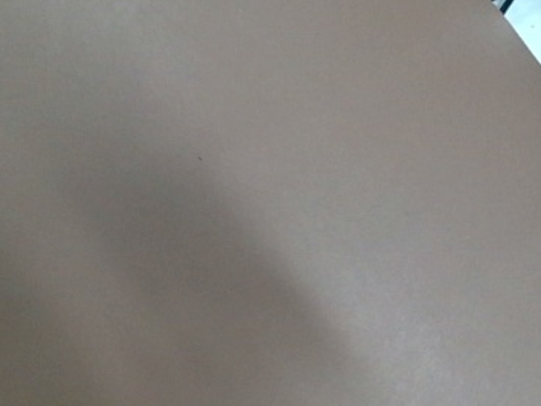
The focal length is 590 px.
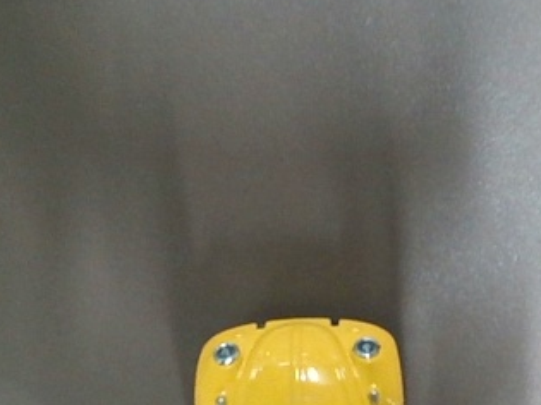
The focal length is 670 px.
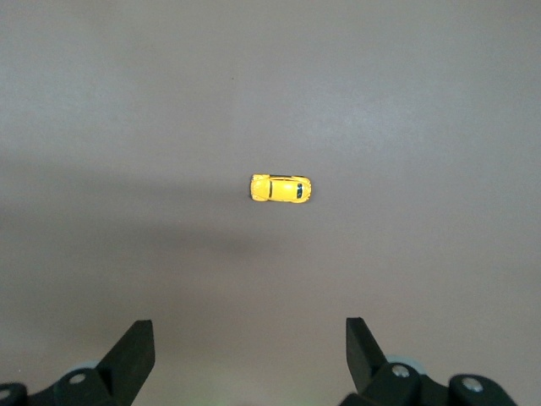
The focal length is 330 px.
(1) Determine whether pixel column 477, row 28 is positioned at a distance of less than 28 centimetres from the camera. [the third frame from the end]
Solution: nope
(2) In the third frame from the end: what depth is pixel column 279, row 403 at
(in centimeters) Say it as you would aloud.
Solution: forty-eight centimetres
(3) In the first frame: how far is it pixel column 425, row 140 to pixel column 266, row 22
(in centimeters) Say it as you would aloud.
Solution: eighteen centimetres
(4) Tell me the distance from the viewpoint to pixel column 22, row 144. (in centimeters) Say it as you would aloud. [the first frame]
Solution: fifty-three centimetres
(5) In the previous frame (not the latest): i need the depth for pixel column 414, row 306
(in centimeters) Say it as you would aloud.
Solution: sixteen centimetres
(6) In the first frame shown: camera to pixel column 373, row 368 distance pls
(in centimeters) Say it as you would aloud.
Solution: forty-seven centimetres
